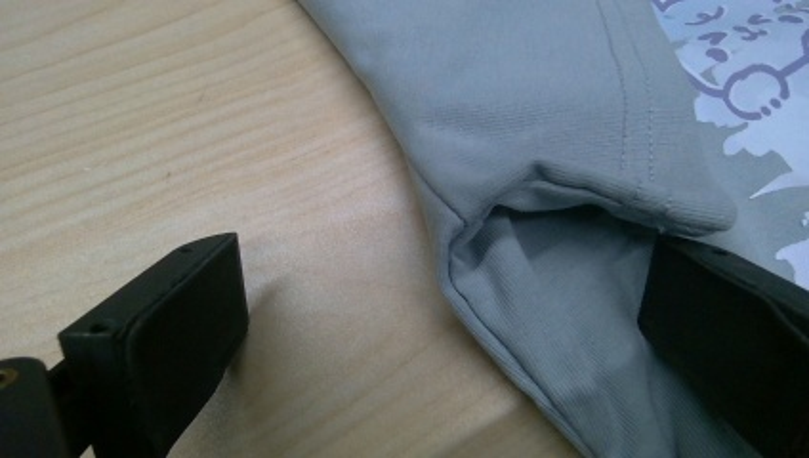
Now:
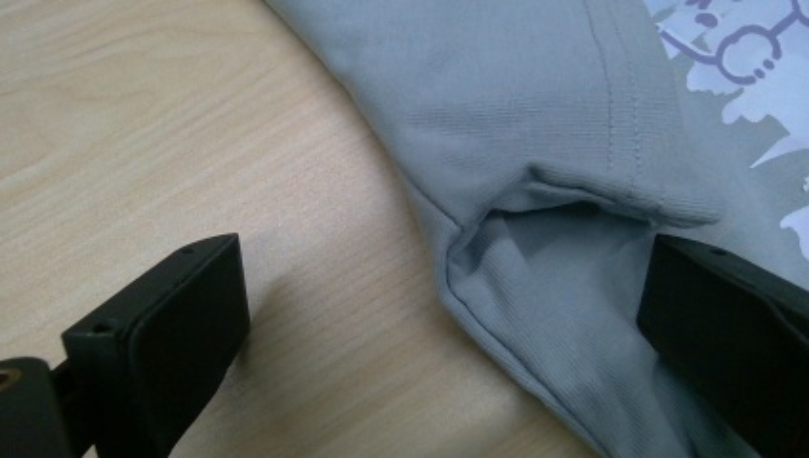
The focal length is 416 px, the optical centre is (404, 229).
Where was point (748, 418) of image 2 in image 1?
on the gripper
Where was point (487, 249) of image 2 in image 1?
moved
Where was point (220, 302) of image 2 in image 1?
on the gripper
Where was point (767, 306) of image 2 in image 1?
on the gripper
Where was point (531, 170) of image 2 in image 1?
moved
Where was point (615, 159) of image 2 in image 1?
moved
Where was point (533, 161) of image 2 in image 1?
moved
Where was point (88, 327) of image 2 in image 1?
on the gripper
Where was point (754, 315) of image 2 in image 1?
on the gripper
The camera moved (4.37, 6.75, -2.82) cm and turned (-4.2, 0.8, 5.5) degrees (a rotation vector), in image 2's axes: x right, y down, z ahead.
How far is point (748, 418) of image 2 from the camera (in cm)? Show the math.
Same point in image 1: it moves with the camera, so can't triangulate
Estimated depth ~ 6.6 cm
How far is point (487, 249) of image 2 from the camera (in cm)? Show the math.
Same point in image 1: it moved, so can't triangulate
Estimated depth ~ 9.1 cm
